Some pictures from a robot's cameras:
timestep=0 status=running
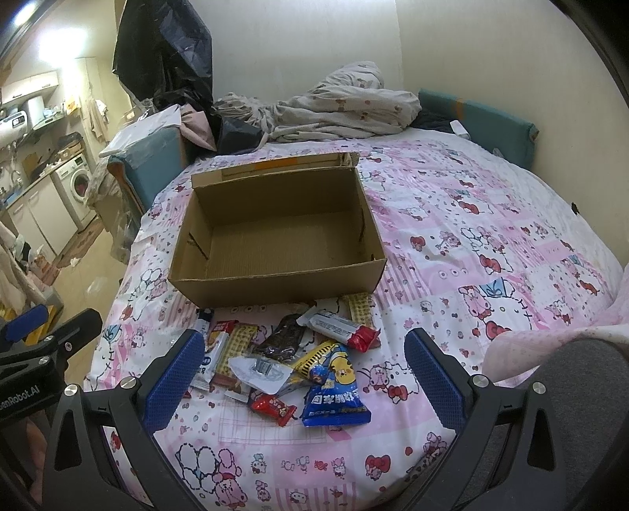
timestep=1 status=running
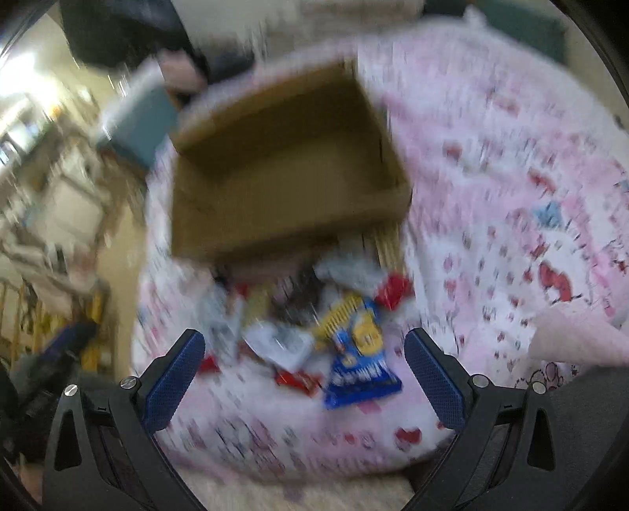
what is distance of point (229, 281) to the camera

approximately 33.3 centimeters

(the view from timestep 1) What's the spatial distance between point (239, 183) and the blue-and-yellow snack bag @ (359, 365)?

approximately 31.6 centimeters

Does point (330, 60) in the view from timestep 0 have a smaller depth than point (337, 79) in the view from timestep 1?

no

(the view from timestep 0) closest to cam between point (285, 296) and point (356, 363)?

point (356, 363)

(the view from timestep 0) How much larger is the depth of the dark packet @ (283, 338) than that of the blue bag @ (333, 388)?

approximately 8.1 centimeters

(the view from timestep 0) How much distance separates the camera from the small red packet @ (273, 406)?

approximately 22.5 centimeters

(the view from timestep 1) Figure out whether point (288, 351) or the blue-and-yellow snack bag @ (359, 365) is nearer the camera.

the blue-and-yellow snack bag @ (359, 365)

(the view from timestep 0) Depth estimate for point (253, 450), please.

approximately 19.7 centimeters

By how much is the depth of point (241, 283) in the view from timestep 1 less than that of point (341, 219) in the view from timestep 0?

12.8 centimeters

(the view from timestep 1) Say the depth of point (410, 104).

approximately 32.7 centimeters

